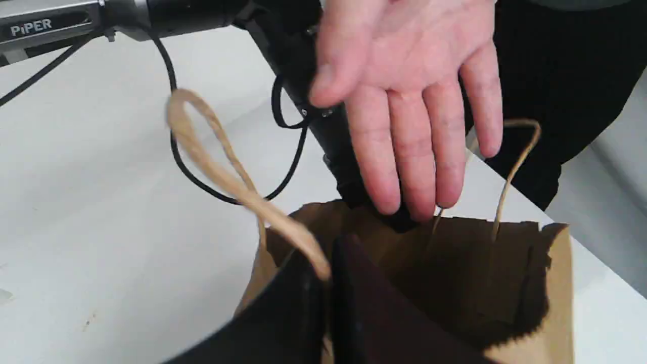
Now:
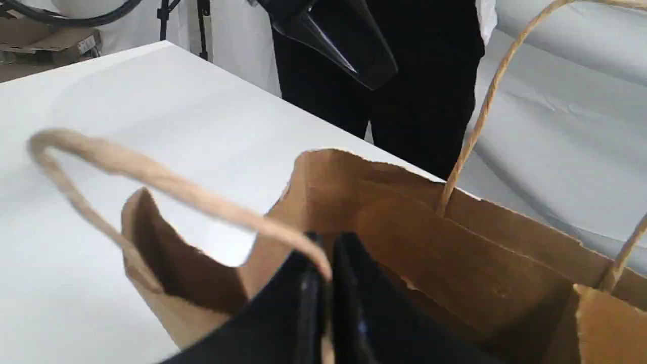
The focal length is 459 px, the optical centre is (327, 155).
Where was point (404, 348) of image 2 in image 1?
on the gripper
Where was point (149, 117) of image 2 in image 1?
[247, 89]
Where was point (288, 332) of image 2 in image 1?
on the gripper
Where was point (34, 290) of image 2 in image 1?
[147, 255]
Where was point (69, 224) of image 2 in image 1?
[175, 196]
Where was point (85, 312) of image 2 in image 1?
[183, 281]
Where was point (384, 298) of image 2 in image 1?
on the gripper
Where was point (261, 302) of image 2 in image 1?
on the gripper
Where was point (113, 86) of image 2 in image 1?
[219, 50]
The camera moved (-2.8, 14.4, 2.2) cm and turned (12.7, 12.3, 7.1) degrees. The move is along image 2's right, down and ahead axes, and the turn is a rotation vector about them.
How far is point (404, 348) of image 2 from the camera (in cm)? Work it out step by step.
Same point in image 1: it moves with the camera, so can't triangulate
Depth ≈ 6.5 cm
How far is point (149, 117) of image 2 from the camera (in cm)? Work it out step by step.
Same point in image 1: (247, 89)
Lens distortion: small
Corrected for the turn = (247, 89) rotated by (-12.7, -12.3, -7.1) degrees = (139, 208)
Disparity in y = 208 - 117 = 91 px
Pixels from centre = 208 - 155 = 53 px
Depth = (focal length * move down - pixels from centre * move ahead) / disparity = (459 * 14.4 - 53 * 2.2) / 91 = (6609.6 - 116.6) / 91 = 6493 / 91 = 71.4 cm
